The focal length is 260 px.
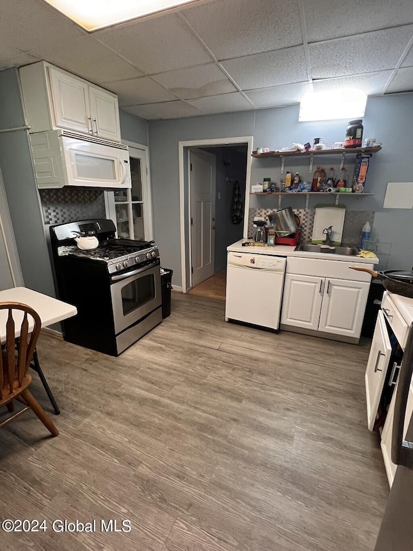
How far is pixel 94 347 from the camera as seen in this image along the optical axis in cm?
244

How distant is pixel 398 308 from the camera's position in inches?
56.3

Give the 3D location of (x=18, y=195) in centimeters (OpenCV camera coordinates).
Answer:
(-170, -72, 236)

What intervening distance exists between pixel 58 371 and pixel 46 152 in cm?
178

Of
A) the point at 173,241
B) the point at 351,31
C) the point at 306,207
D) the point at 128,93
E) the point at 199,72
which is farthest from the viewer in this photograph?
the point at 173,241

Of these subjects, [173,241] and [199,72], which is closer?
[199,72]

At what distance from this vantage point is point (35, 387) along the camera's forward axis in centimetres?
199

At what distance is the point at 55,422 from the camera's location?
1695mm

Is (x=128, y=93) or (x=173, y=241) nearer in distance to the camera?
(x=128, y=93)

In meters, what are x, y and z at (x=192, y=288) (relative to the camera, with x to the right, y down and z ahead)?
(-0.22, 0.20, 4.07)

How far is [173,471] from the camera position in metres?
1.40

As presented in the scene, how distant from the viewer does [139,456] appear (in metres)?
1.48

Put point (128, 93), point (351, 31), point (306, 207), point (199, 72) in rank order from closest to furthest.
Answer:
point (351, 31), point (199, 72), point (128, 93), point (306, 207)

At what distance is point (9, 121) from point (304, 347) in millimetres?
3304

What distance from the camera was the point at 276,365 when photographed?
2279mm

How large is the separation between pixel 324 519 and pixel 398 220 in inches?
104

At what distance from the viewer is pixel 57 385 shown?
201 cm

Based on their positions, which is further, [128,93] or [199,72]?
[128,93]

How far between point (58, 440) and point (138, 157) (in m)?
3.17

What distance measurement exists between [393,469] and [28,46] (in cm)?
324

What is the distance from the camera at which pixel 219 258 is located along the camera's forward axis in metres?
4.89

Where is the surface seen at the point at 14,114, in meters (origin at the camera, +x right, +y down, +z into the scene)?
(-1.58, -1.33, 2.14)

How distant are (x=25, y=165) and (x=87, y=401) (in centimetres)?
200
